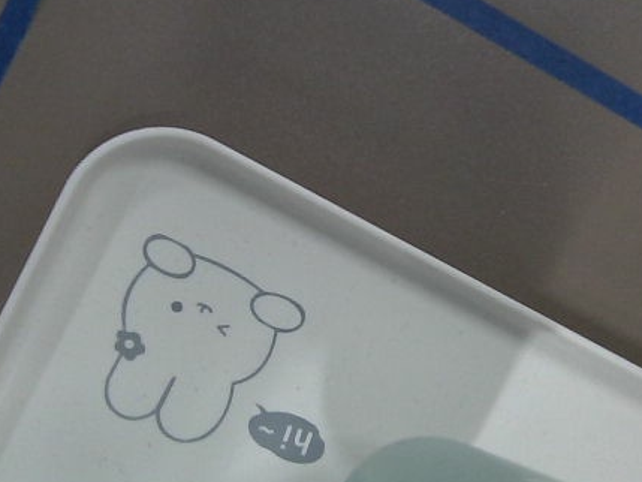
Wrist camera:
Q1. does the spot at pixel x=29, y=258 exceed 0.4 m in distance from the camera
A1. No.

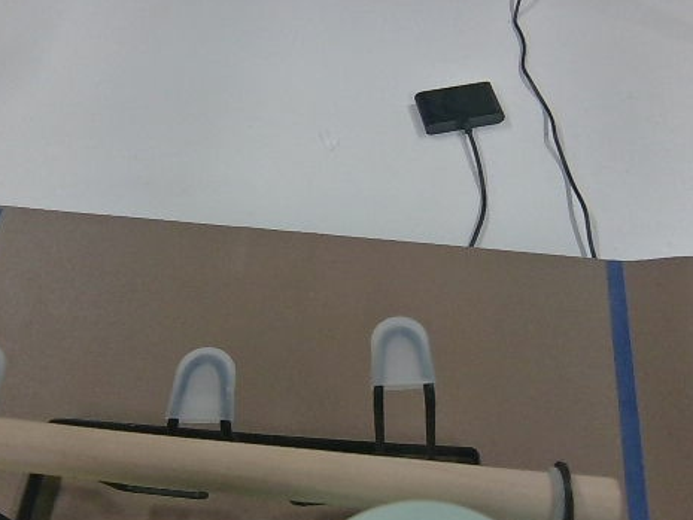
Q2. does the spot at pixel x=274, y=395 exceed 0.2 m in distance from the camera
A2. Yes.

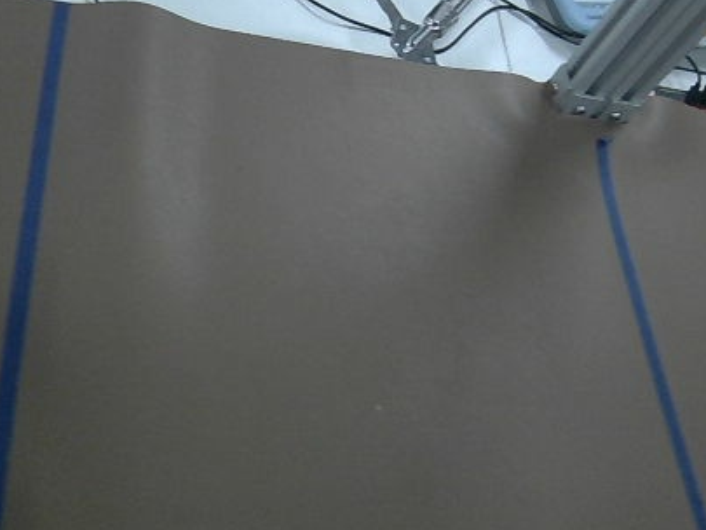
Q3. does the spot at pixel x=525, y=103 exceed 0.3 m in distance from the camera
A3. Yes.

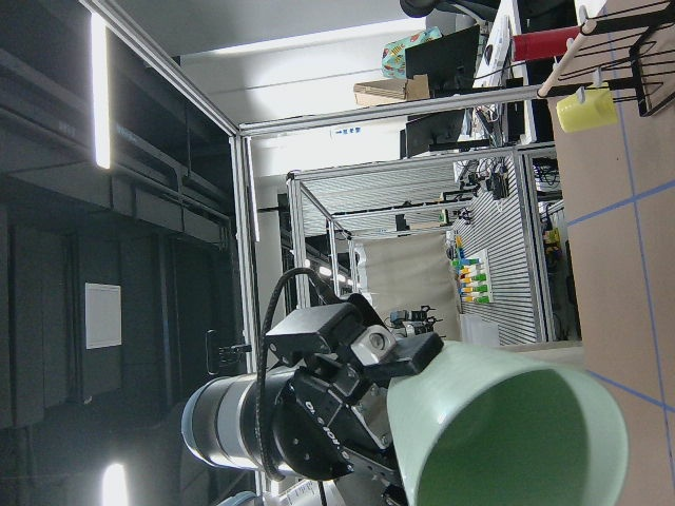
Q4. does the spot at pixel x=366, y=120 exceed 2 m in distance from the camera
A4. No.

